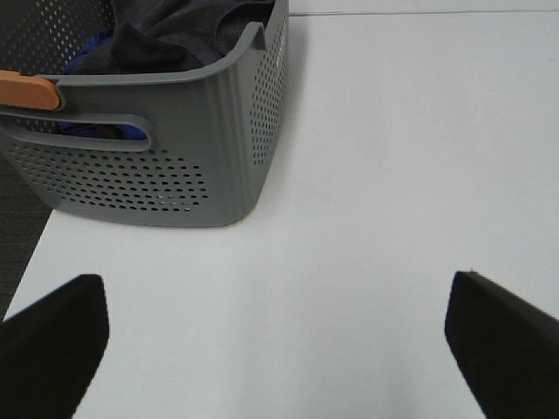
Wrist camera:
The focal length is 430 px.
Q1. If the robot kept only the right half of the image, would the part of the towel seen at <188, 30> still be visible?
A1. No.

Q2. Where should a text box go to avoid covering the basket seen at <175, 175>, left or right?
A2. Right.

